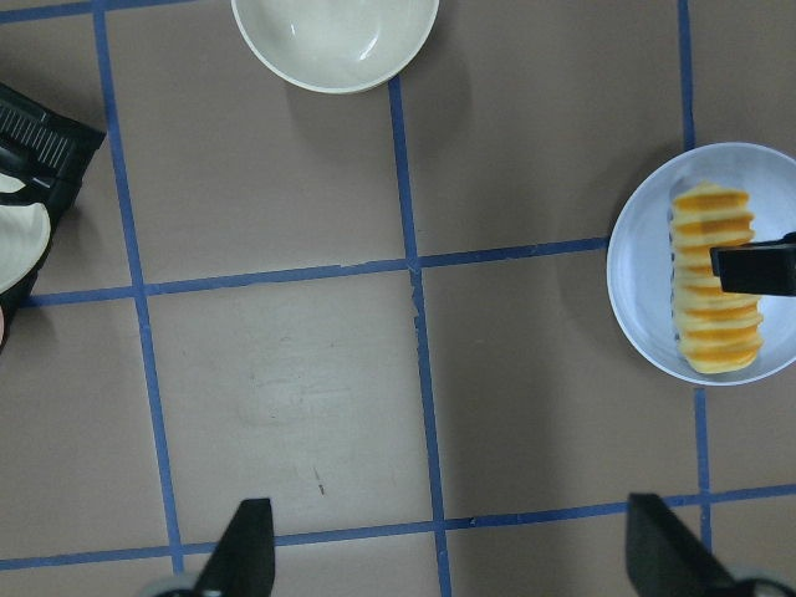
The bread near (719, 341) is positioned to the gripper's right.
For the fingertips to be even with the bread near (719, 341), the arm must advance 12.0in.
